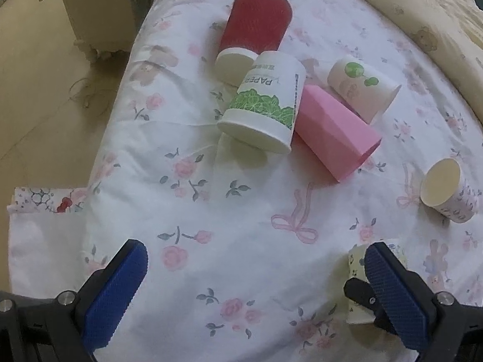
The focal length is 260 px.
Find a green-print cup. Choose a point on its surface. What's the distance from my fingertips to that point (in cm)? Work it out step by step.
Where the fingertips would meet: pixel (254, 236), depth ~ 13.1 cm
Green-print cup: pixel (261, 115), depth ~ 20.3 cm
Forward = object depth - fingertip depth = 20.3 - 13.1 = 7.2 cm
Right of the fingertips ~ 0.6 cm
Down from the fingertips ~ -7.8 cm
Distance = sqrt(forward**2 + right**2 + down**2) = sqrt(7.2**2 + 0.6**2 + (-7.8)**2) = 10.6 cm
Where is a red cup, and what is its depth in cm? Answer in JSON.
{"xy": [261, 13], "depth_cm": 27.1}
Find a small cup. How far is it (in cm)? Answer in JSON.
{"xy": [446, 190], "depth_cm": 24.5}
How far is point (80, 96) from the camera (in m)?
0.763
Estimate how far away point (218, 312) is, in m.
0.182
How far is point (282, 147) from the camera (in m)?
0.226
